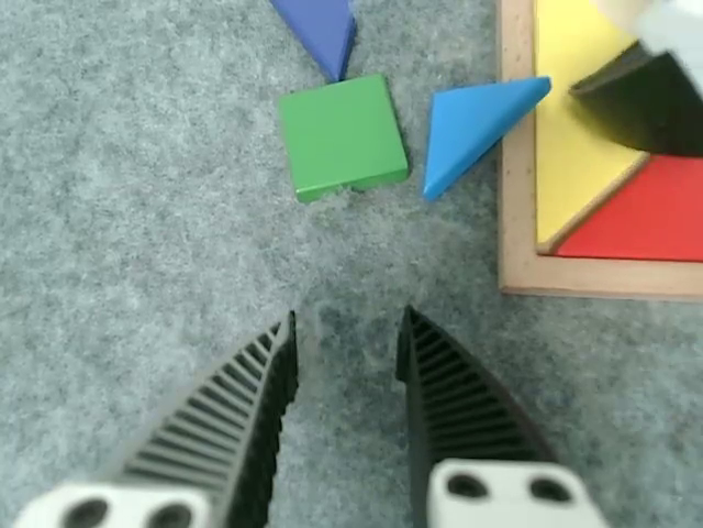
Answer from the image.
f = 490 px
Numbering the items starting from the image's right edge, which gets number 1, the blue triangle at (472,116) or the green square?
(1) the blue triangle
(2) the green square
(1) the blue triangle
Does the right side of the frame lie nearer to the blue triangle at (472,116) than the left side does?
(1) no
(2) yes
(2) yes
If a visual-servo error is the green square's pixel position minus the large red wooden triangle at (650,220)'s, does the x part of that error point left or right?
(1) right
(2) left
(2) left
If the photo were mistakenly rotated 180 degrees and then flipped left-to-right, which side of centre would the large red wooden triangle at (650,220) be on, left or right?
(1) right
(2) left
(1) right
